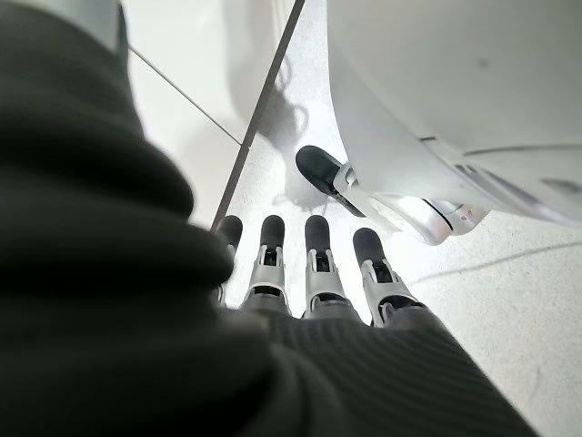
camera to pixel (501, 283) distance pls The depth is 435 mm.
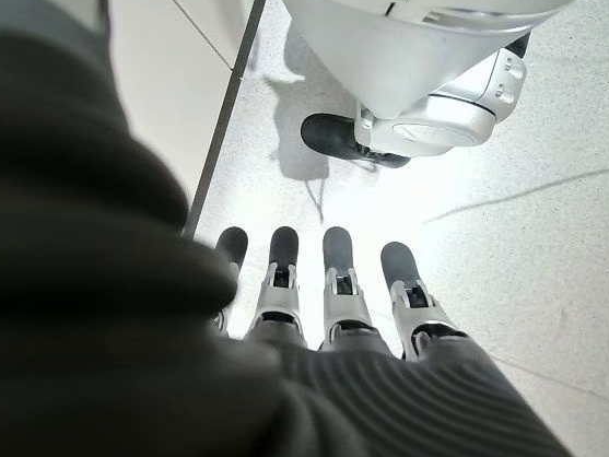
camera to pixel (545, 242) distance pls The depth is 507 mm.
